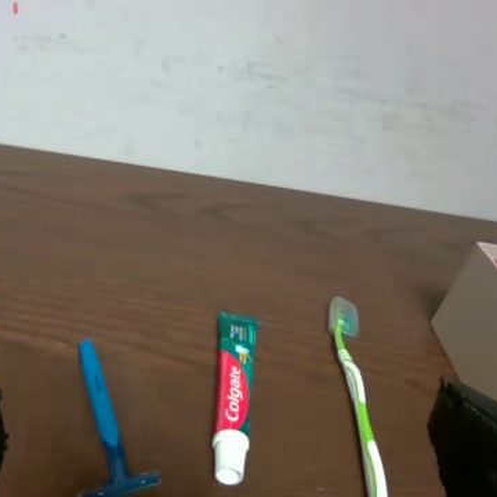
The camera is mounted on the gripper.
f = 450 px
Prompt: How much approach distance remains between the fingertips and the red-and-teal toothpaste tube? (Unit: cm) Roughly is fine.
Response: 22 centimeters.

Prompt: Say whether the arm needs to shift left or right to align with the red-and-teal toothpaste tube.
Response: Right.

